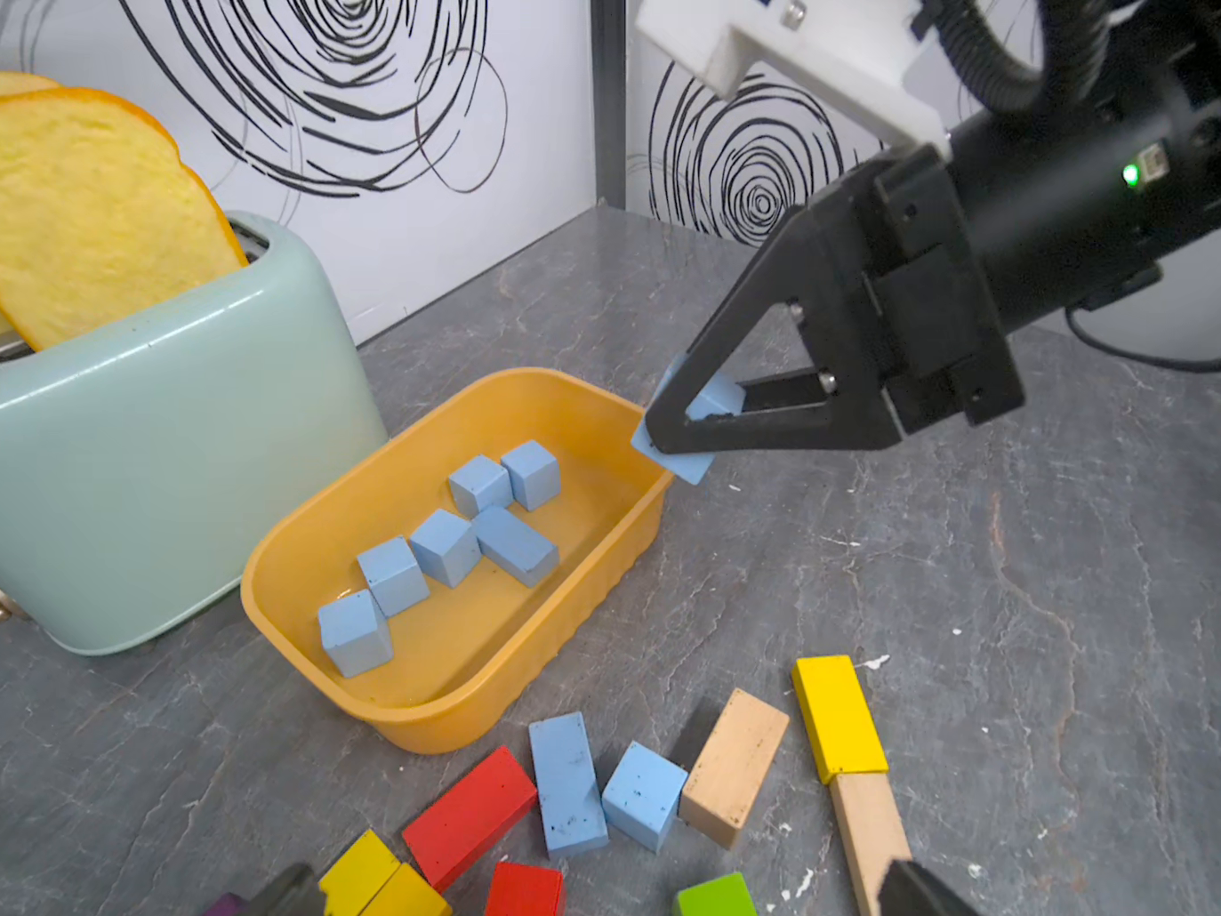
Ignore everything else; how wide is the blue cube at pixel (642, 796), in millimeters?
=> 32 mm
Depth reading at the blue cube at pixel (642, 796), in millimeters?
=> 271 mm
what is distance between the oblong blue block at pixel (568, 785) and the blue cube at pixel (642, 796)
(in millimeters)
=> 40 mm
